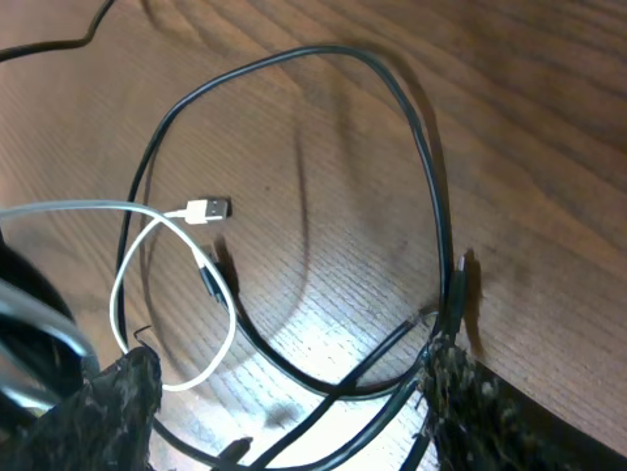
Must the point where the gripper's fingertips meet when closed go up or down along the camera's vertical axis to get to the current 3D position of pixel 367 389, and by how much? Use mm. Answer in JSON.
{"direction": "down", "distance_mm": 41}

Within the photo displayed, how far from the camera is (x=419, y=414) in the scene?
0.09 metres

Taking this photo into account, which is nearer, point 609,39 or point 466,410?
point 466,410

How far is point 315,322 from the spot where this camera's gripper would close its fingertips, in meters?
0.13

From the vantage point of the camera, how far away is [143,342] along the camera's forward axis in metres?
0.28

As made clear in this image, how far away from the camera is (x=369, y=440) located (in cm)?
20.6

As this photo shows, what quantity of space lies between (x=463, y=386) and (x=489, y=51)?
17.3cm

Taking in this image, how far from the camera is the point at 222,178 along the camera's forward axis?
25.7cm

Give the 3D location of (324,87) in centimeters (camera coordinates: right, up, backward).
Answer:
(0.6, 8.1, -23.3)

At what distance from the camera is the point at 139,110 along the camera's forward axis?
0.29 metres

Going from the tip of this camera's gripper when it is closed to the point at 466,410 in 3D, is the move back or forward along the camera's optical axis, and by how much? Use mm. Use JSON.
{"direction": "back", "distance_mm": 21}

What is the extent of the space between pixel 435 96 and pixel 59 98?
302 millimetres

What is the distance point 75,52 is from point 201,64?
0.459 ft

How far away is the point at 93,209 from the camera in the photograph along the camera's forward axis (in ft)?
1.00

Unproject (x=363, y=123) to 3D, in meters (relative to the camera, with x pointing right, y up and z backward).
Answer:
(0.025, 0.058, -0.222)

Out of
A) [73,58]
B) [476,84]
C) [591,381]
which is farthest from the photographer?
[73,58]

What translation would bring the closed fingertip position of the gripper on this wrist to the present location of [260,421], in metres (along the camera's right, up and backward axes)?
(-0.022, -0.070, -0.140)

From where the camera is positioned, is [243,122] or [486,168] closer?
[486,168]

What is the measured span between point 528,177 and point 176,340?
21.5 cm

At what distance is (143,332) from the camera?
277mm

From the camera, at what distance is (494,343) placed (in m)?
0.19

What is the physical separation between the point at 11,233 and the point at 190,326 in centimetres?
21.8

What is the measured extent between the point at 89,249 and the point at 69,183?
59mm

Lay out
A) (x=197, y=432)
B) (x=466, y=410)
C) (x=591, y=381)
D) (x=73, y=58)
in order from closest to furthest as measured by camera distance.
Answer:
(x=466, y=410) < (x=591, y=381) < (x=197, y=432) < (x=73, y=58)

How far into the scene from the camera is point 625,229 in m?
0.17

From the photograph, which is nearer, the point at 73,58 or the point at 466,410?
the point at 466,410

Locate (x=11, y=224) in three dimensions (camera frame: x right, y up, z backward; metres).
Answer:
(-0.268, 0.010, -0.352)
